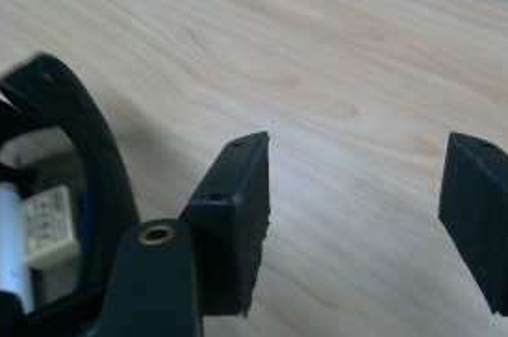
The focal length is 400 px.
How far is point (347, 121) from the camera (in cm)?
22.5
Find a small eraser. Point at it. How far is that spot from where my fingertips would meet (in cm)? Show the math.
Where the fingertips would meet: pixel (348, 171), depth ~ 11.2 cm
Small eraser: pixel (45, 208), depth ~ 18.8 cm
Ahead = object depth - fingertip depth = 18.8 - 11.2 = 7.6 cm
Right of the fingertips ~ -13.6 cm
Down from the fingertips ~ 2.2 cm
Straight-line distance = sqrt(ahead**2 + right**2 + down**2) = sqrt(7.6**2 + (-13.6)**2 + 2.2**2) = 15.7 cm
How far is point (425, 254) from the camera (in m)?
0.180
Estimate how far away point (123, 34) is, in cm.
27.7
